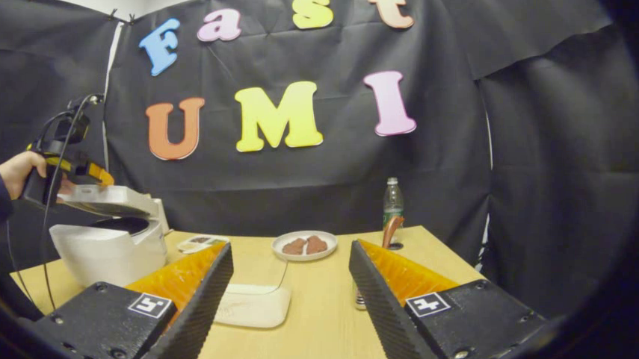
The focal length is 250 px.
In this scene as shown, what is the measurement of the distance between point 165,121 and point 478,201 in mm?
1492

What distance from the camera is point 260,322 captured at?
0.370 metres

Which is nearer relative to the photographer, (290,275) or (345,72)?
(290,275)

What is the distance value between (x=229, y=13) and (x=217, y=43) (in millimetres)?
220

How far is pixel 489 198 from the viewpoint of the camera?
2.977ft

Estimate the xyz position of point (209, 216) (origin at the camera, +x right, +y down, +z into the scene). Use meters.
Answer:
(-0.472, 0.194, 0.956)

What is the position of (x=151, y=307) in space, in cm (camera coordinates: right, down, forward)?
(-6.0, 5.9, 6.1)

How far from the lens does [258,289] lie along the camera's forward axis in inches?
19.22

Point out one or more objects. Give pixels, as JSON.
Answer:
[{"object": "desk", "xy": [318, 340]}]

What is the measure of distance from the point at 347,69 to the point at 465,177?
0.737 metres

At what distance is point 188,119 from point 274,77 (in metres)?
0.441

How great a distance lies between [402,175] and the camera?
933 mm

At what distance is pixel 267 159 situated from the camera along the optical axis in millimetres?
956

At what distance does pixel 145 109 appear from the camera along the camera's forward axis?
0.871 meters

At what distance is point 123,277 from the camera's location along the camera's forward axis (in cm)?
32.4

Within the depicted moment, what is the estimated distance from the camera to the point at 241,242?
2.633 feet

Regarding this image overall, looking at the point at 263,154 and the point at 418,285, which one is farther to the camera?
the point at 263,154

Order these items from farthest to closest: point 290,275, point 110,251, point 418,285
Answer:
point 290,275 > point 110,251 > point 418,285
